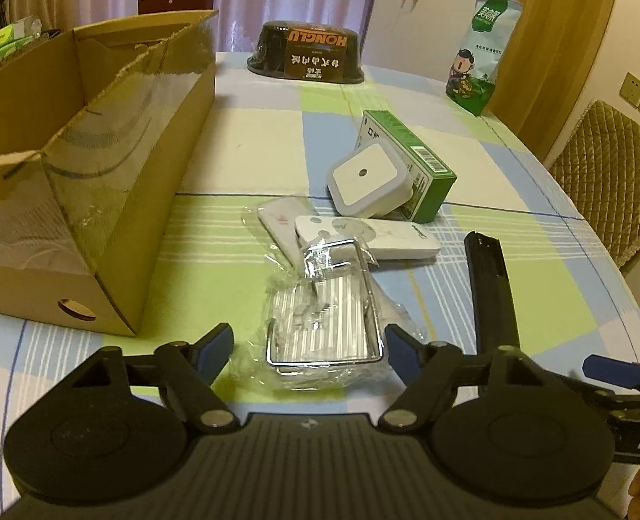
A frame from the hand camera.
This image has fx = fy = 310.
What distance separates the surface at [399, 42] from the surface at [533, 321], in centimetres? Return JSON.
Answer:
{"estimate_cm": 106.4}
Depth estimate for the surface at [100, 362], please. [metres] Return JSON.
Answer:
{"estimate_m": 0.076}
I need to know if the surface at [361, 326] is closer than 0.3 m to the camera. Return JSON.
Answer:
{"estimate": true}
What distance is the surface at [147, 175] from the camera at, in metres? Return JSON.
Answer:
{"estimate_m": 0.166}
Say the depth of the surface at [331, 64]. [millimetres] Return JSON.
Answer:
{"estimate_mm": 450}
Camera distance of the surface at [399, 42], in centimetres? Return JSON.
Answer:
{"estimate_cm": 89.1}
